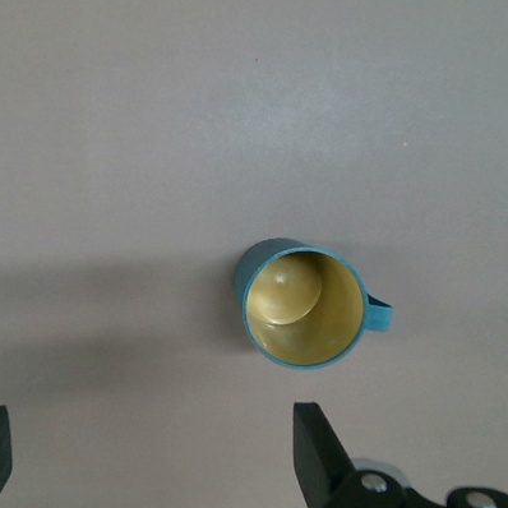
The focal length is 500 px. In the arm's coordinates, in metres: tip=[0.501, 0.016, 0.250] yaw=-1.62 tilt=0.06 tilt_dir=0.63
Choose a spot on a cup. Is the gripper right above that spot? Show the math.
Cup: pixel (303, 305)
Where the gripper would land: (180, 286)
Error right in the image ≈ 0.101 m
Error up in the image ≈ -0.016 m
Image right, in the arm's axes = (cos(yaw), sin(yaw)) = (cos(-1.62), sin(-1.62)) = (-0.049, -0.999)
Image up, in the arm's axes = (-sin(yaw), cos(yaw)) = (0.999, -0.049)
Move = error right * image right + error up * image up = 0.101 * (-0.049, -0.999) + (-0.016) * (0.999, -0.049) = (-0.021, -0.100) m
Goal = tip + move = (0.501, 0.016) + (-0.021, -0.100) = (0.480, -0.084) m
Distance to move = sqrt((-0.021)^2 + (-0.100)^2) = 0.102 m
Lined up (within 0.02 m)? 0.102 >= 0.02, so no
